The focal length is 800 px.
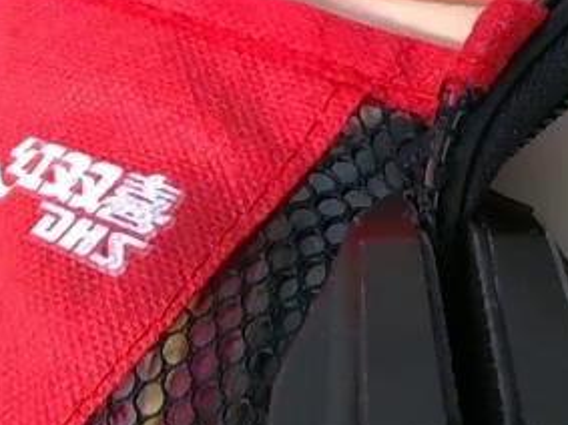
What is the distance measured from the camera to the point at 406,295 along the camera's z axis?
0.231 ft

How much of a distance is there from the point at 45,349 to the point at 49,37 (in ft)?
0.169

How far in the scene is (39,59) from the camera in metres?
0.131

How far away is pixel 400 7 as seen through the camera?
0.370 feet

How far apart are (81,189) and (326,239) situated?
0.127ft

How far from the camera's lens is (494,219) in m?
0.079

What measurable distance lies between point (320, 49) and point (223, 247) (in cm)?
3.1

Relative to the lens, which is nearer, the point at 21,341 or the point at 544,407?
the point at 544,407

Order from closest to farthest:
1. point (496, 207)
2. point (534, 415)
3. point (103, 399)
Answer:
point (534, 415) < point (496, 207) < point (103, 399)

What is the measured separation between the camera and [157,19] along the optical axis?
12.4 cm

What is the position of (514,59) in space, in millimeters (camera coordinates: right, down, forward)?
(24, -16, 81)

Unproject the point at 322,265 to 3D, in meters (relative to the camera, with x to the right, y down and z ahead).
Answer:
(0.005, 0.007, 0.102)

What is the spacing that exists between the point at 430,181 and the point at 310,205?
0.070 ft

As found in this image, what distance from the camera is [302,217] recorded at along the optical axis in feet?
0.341

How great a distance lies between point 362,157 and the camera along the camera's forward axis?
0.340ft

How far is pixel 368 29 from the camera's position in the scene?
109mm

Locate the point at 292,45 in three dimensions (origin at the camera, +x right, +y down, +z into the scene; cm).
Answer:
(0.1, -2.4, 11.2)

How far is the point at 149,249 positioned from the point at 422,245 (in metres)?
0.046

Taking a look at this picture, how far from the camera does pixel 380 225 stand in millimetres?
82

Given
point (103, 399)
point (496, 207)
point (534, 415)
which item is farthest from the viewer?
point (103, 399)

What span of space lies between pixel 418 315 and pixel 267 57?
2.21 inches

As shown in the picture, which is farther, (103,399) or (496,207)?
(103,399)

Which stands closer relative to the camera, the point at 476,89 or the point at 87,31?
the point at 476,89
